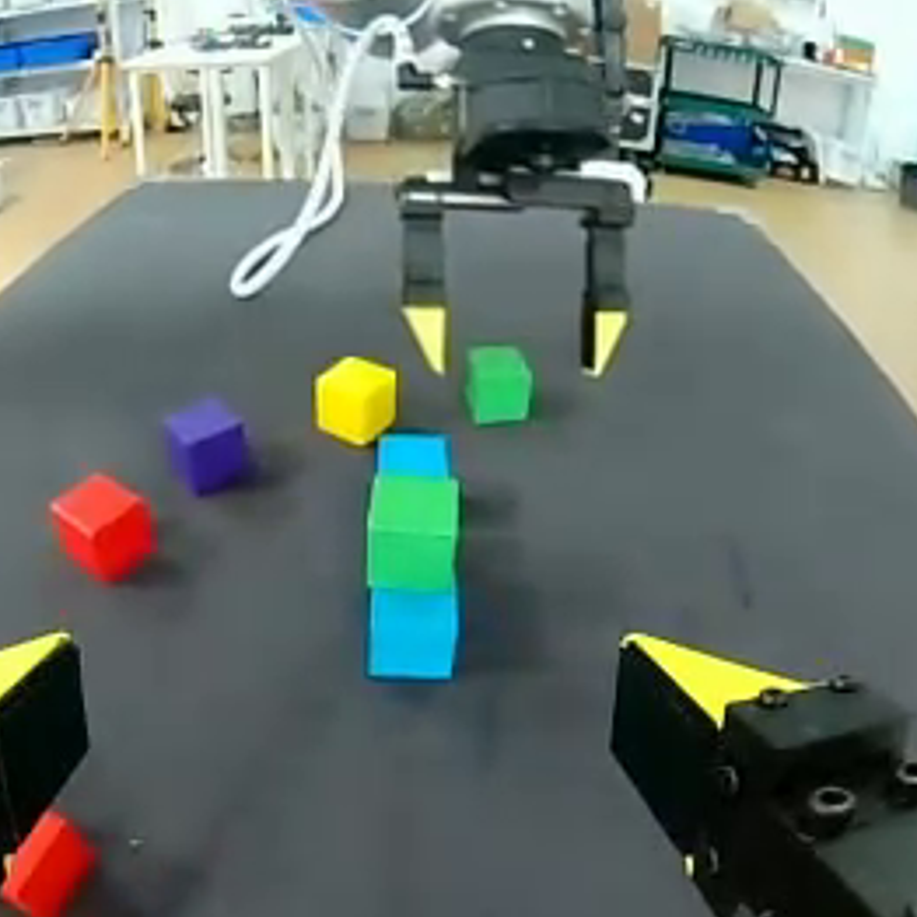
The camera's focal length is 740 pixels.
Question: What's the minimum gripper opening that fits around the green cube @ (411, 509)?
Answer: Approximately 2.9 cm

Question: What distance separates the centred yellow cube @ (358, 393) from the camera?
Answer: Approximately 36.8 cm

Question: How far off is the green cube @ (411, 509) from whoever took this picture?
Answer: Approximately 25.0 cm

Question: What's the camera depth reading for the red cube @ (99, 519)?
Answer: Approximately 28.3 cm

